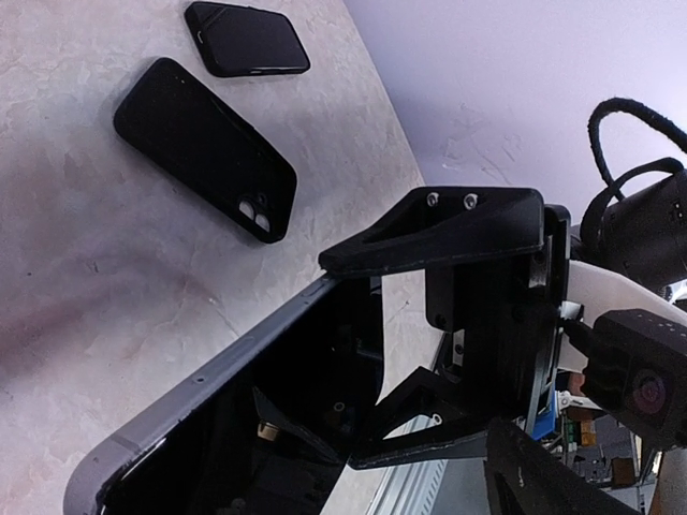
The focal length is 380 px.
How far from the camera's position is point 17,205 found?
133 mm

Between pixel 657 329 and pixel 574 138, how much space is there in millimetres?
603

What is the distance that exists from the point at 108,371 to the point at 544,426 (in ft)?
3.030

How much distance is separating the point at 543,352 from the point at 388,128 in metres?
0.480

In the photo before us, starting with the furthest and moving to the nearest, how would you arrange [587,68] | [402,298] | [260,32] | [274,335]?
[587,68] → [402,298] → [260,32] → [274,335]

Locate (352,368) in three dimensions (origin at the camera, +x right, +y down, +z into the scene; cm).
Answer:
(0.3, 3.7, 12.5)

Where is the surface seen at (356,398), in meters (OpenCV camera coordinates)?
(0.004, 0.050, 0.128)

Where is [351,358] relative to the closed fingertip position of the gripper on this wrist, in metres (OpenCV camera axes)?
(0.001, -0.017, 0.030)

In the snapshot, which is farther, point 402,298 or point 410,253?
point 402,298

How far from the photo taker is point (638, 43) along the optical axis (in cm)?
43.0

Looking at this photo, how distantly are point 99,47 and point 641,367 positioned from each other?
0.315 meters

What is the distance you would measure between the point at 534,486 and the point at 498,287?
0.331 feet

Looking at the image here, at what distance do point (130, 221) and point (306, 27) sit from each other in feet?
1.172

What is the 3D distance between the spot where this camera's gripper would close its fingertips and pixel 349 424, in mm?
35

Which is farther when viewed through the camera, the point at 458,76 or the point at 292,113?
the point at 458,76

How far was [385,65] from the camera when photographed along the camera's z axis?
64.1cm

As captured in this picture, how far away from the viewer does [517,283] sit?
149 mm

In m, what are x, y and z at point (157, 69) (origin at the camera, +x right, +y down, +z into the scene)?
(-0.125, -0.127, 0.211)

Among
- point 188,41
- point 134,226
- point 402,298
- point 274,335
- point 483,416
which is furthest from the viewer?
point 402,298

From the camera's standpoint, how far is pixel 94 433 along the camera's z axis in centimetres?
14.3

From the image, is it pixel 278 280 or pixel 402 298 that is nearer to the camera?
pixel 278 280

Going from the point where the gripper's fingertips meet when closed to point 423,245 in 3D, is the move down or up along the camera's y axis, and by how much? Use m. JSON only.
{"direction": "up", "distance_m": 0.055}

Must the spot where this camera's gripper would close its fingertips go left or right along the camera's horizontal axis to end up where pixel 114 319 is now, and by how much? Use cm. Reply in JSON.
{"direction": "left", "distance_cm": 12.0}

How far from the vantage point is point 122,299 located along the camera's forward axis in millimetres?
176

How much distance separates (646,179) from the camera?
524 mm

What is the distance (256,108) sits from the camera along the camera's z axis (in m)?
0.302

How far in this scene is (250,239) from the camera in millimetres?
267
